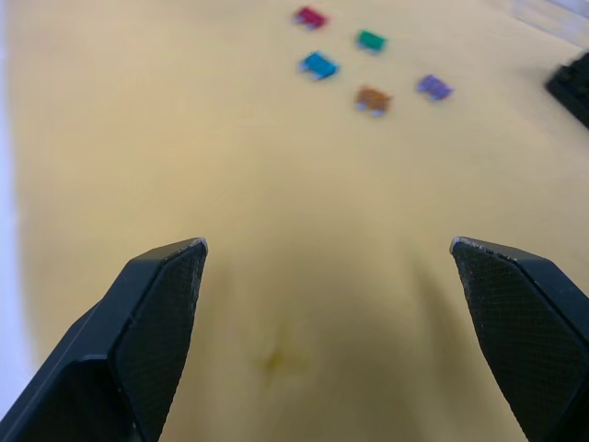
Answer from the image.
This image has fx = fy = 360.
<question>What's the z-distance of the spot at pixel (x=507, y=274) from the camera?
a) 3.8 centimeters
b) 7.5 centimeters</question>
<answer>b</answer>
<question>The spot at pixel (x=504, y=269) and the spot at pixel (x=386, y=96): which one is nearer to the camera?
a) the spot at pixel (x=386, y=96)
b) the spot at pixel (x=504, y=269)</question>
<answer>b</answer>
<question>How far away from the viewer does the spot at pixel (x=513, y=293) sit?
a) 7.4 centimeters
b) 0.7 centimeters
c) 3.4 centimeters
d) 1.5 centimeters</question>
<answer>a</answer>
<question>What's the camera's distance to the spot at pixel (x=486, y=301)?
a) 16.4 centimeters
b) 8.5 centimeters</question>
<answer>b</answer>
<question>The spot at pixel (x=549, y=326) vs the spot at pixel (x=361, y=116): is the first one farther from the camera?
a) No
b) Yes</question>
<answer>a</answer>
